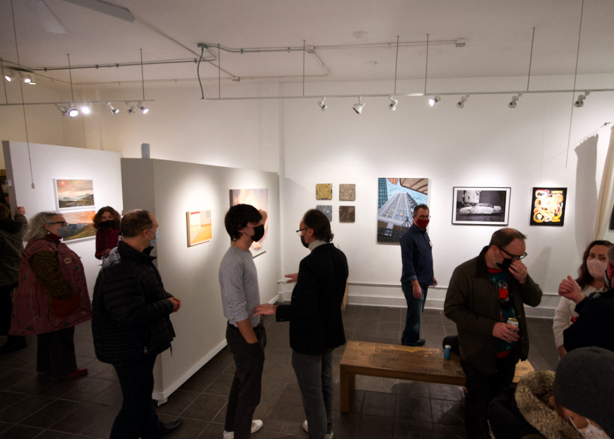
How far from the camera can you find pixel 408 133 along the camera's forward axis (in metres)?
5.84

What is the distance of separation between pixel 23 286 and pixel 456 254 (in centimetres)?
605

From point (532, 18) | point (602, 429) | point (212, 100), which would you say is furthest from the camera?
point (212, 100)

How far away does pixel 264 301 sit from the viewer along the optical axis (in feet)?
19.1

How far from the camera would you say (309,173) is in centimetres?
624

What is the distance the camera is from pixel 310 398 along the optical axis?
7.65ft

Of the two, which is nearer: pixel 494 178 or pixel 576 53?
pixel 576 53

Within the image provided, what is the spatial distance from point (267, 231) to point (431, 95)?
3.66 metres

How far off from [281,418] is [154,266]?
187 centimetres

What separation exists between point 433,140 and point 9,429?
6.49 meters

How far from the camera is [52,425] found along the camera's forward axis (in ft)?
9.91

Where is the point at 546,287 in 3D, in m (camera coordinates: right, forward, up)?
(4.08, 5.64, -1.16)

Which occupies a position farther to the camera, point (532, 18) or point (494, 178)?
point (494, 178)

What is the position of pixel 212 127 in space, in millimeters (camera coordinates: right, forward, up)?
(-1855, 6484, 1805)

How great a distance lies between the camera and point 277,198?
20.4 ft

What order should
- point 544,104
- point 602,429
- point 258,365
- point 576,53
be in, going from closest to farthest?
point 602,429, point 258,365, point 576,53, point 544,104

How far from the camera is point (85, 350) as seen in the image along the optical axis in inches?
177

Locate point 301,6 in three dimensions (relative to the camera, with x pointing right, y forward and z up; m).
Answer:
(-0.06, 3.28, 2.10)

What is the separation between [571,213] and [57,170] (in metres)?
8.54

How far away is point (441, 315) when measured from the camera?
18.7ft

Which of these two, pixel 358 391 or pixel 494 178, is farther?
pixel 494 178

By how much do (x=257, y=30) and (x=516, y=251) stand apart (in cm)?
353

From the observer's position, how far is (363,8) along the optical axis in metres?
3.32
